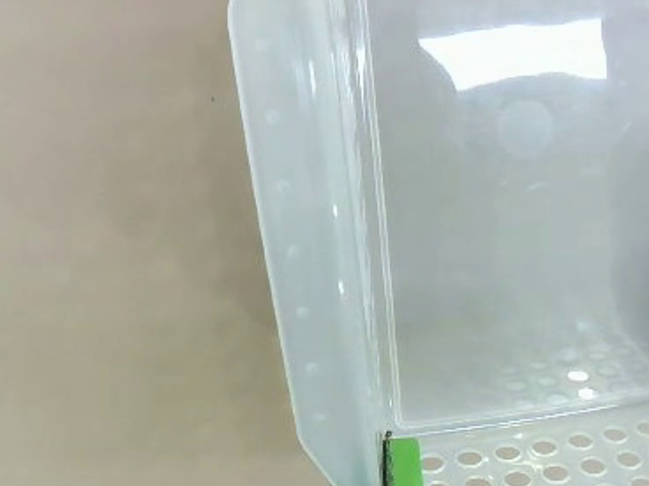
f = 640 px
What distance separates pixel (540, 428) from the camera? Use centimetres. Answer in JSON.
=> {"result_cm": 19.1}
What's the camera's distance to pixel (611, 337)? Use centimetres. Answer in JSON.
=> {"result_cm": 18.6}
Which is nearest the camera out of pixel (325, 425) and pixel (438, 256)? Answer in JSON.
=> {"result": "pixel (325, 425)"}
I'd like to know which is nearer the camera: pixel (348, 381) or pixel (175, 138). Answer in JSON.
=> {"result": "pixel (348, 381)"}
What distance is there between pixel (348, 381) and pixel (611, 337)? Use centimetres. Answer in JSON.
=> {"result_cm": 12.2}
Distance of pixel (0, 287) from the lens? Use centimetres. Answer in JSON.
=> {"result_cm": 18.1}
Report the point-to-point distance between pixel (540, 428) and pixel (175, 138). Use centimetres. Answer in JSON.
=> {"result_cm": 14.2}
